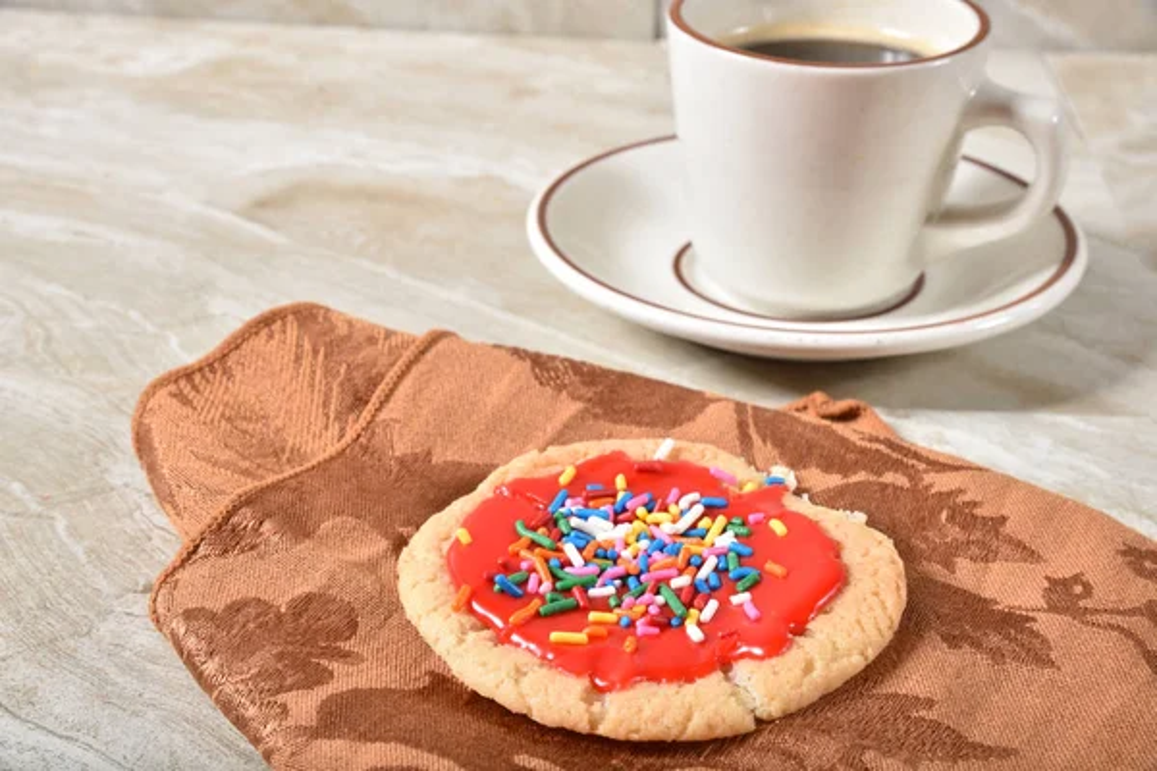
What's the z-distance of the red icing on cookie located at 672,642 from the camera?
40.3 cm.
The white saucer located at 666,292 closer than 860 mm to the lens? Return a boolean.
True
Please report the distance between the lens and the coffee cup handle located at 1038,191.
52.1 cm.
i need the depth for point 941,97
49.6 cm.
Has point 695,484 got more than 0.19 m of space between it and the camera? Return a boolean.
True
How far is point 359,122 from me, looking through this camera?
69.2 cm.
